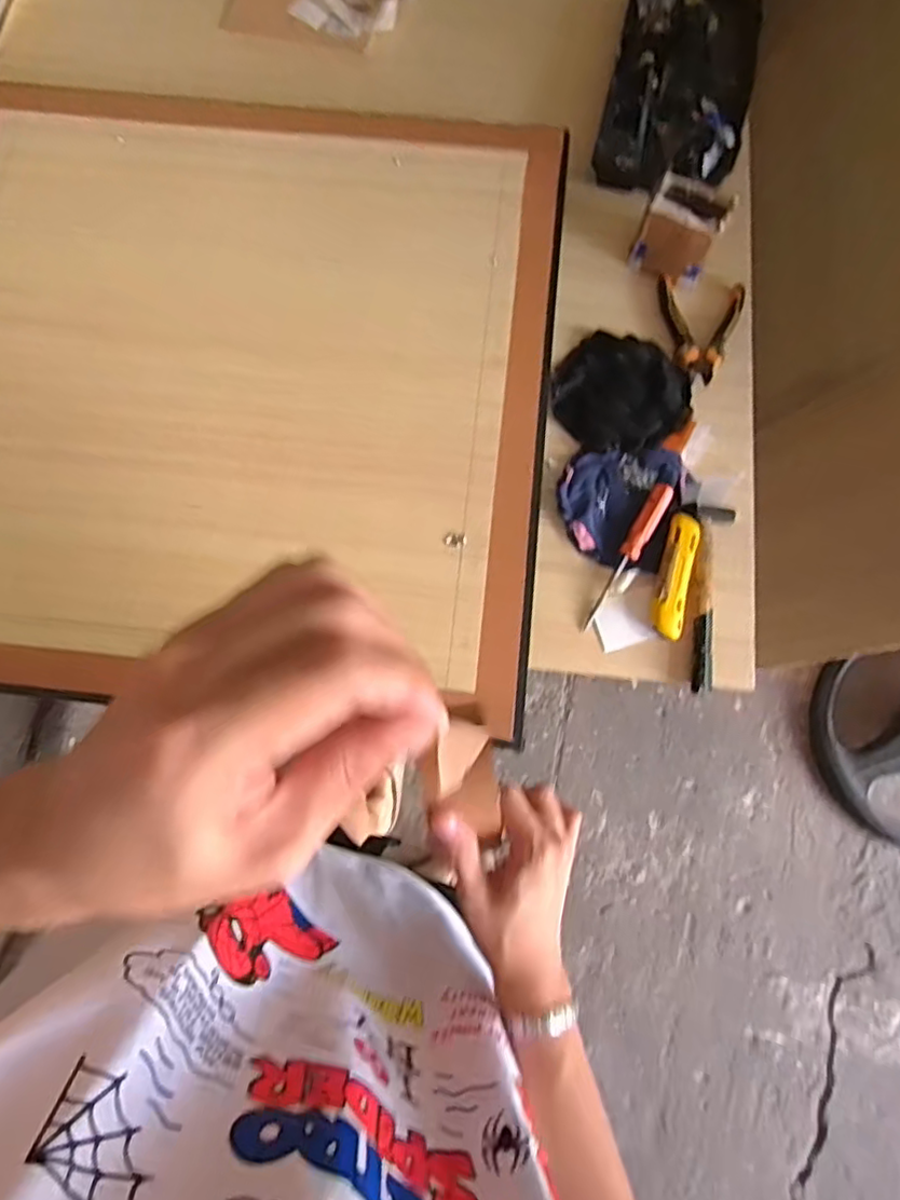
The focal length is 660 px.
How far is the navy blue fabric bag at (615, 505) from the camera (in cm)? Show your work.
Edge pixels: (555, 490), (698, 490)
Actual size parallel to the image plane ≈ 15.4 cm
Apparent size = 698 − 555 = 143 px
Distance = focal length × actual size ÷ apparent size = 660 × 15.4 ÷ 143 = 71.1 cm
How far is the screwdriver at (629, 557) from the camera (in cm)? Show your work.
Edge pixels: (669, 484), (585, 630)
Actual size parallel to the image plane ≈ 17.8 cm
Apparent size = √((669 − 585)² + (630 − 484)²) = 168 px
Distance = focal length × actual size ÷ apparent size = 660 × 17.8 ÷ 168 = 69.9 cm
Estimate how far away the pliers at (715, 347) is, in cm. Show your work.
Edge pixels: (661, 276), (708, 386)
Actual size parallel to the image plane ≈ 13.8 cm
Apparent size = √((708 − 661)² + (386 − 276)²) = 120 px
Distance = focal length × actual size ÷ apparent size = 660 × 13.8 ÷ 120 = 75.9 cm
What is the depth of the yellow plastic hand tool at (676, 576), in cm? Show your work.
Edge pixels: (688, 510), (663, 639)
Actual size parallel to the image plane ≈ 13.9 cm
Apparent size = √((688 − 663)² + (639 − 510)²) = 131 px
Distance = focal length × actual size ÷ apparent size = 660 × 13.9 ÷ 131 = 70.0 cm
